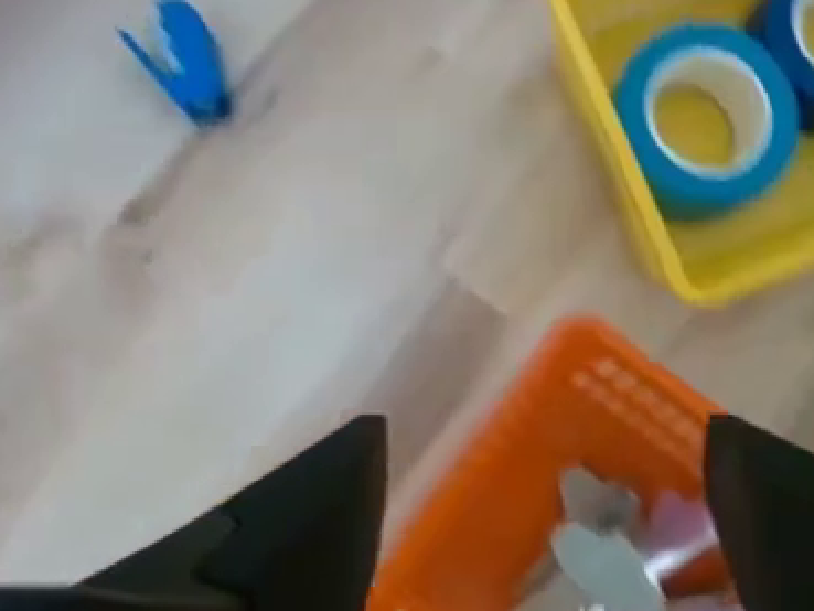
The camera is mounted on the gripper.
**If the blue stapler remover at [188, 71] is handed over to where the roll at [709, 58] sits, which way does it travel in the image, right or left?**
Right

**If grasping right here misses the blue stapler remover at [188, 71], was the gripper too far to the left or right in the camera view?**
Right

